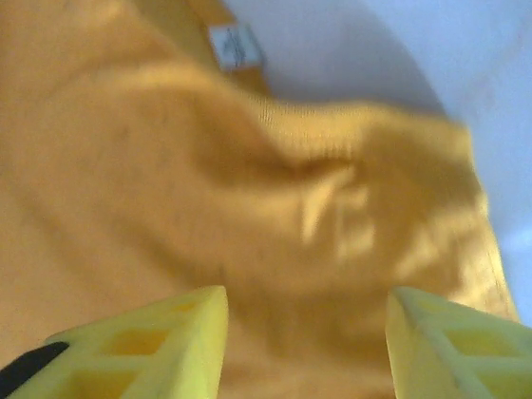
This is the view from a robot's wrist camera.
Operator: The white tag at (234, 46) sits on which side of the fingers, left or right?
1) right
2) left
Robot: 2
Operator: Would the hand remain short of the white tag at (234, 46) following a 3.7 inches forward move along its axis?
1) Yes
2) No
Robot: 2
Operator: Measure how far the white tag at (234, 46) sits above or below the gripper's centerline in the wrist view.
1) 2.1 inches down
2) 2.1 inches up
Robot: 2
